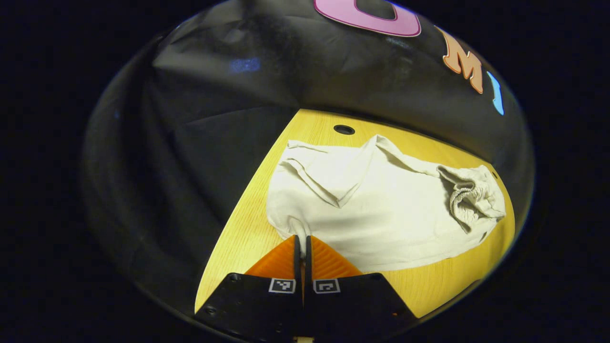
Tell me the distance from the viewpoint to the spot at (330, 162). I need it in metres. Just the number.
0.214

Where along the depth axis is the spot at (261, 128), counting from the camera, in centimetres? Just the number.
41.4

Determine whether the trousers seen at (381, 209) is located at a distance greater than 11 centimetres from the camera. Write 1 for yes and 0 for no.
1

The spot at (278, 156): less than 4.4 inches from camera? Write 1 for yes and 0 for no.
0

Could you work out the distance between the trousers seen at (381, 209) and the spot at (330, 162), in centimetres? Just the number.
10.1

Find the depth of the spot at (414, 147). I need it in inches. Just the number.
12.3

